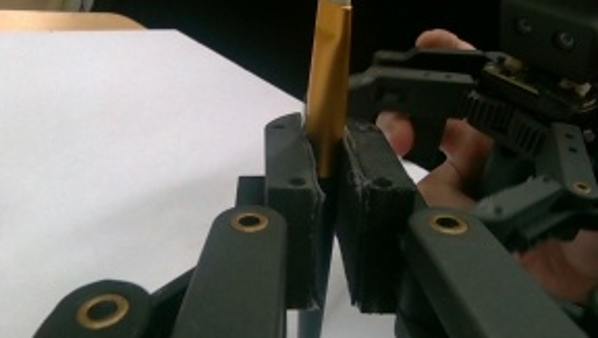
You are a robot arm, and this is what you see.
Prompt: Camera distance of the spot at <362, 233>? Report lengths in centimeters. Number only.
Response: 8.2

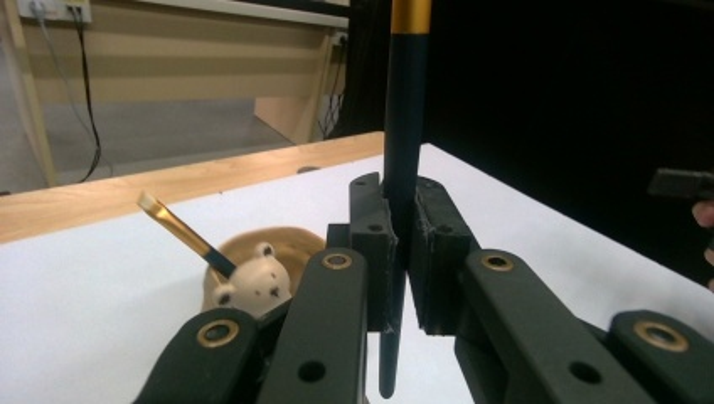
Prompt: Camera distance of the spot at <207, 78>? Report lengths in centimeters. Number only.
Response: 152.0

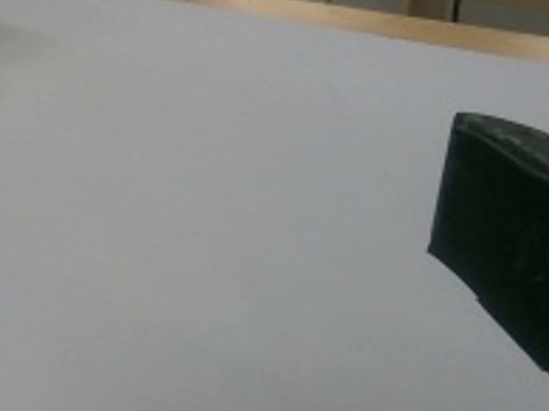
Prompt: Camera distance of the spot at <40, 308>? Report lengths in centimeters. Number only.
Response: 22.0

